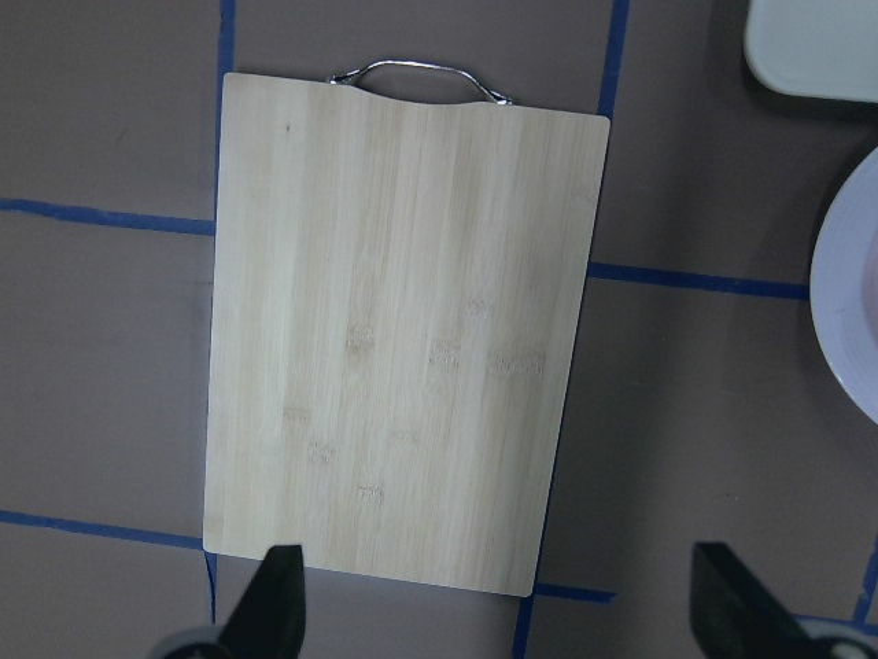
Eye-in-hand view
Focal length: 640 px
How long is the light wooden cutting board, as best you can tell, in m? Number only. 0.352
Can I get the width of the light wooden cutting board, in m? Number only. 0.244
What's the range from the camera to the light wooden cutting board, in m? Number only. 0.425
